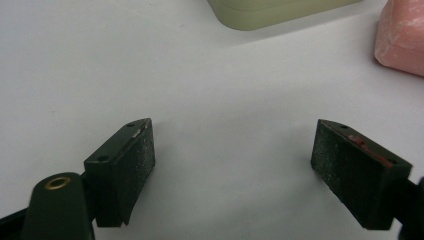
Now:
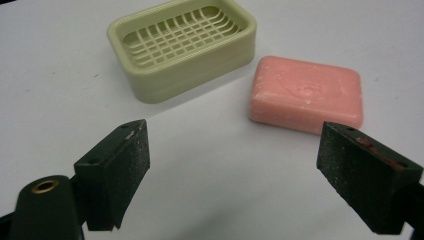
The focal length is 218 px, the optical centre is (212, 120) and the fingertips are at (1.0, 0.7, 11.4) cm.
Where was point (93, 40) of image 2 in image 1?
out of view
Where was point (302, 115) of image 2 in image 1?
out of view
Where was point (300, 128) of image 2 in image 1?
out of view
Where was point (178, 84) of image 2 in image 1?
[279, 8]
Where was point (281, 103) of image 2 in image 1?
out of view
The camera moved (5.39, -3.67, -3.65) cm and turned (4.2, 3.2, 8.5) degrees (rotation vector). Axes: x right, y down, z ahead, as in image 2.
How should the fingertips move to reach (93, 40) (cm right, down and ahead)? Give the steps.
Same point in image 1: out of view, so can't triangulate
Depth by eye ≈ 23.5 cm
Right of the camera = (x - centre x) * depth / focal length = (93 - 212) * 23.5 / 218 = -12.8 cm
Down from the camera = (y - centre y) * depth / focal length = (40 - 120) * 23.5 / 218 = -8.6 cm
Offset = (right, down, depth) - fingertips = (-12.8, -8.6, 23.5) - (1.0, 0.7, 11.4) = (-13.8, -9.3, 12.1) cm
Between the fingers? no
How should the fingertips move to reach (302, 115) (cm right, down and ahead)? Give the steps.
Same point in image 1: out of view, so can't triangulate
Depth by eye ≈ 14.8 cm
Right of the camera = (x - centre x) * depth / focal length = (302 - 212) * 14.8 / 218 = 6.1 cm
Down from the camera = (y - centre y) * depth / focal length = (115 - 120) * 14.8 / 218 = -0.3 cm
Offset = (right, down, depth) - fingertips = (6.1, -0.3, 14.8) - (1.0, 0.7, 11.4) = (5.1, -1.0, 3.4) cm
Between the fingers? no
